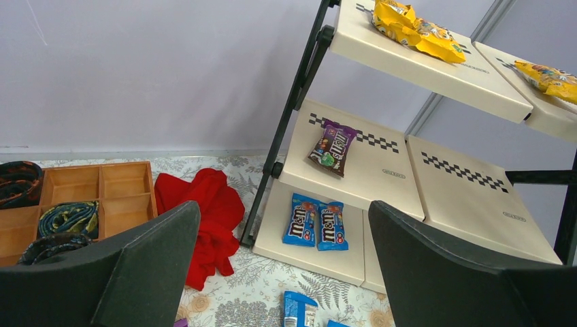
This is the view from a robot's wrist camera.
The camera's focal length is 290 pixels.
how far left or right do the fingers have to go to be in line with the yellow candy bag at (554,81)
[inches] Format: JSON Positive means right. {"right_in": 13.1}
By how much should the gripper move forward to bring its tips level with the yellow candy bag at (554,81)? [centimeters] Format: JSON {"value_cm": 23.4}
